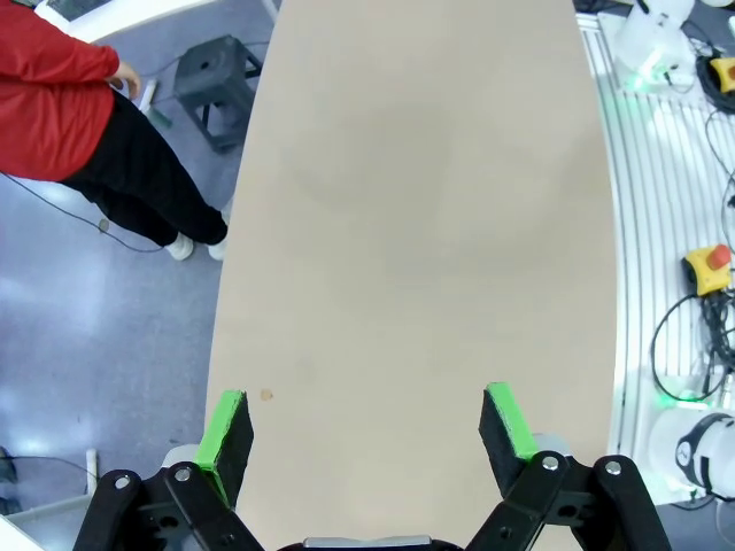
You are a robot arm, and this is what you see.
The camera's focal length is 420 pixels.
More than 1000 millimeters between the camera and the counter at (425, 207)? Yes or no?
no
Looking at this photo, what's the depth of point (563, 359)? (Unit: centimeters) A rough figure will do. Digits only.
52
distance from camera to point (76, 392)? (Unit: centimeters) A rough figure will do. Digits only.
169
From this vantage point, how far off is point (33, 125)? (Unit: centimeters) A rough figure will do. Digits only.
67
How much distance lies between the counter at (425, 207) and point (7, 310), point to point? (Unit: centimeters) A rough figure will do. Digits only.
266
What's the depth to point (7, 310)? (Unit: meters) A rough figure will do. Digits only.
1.89
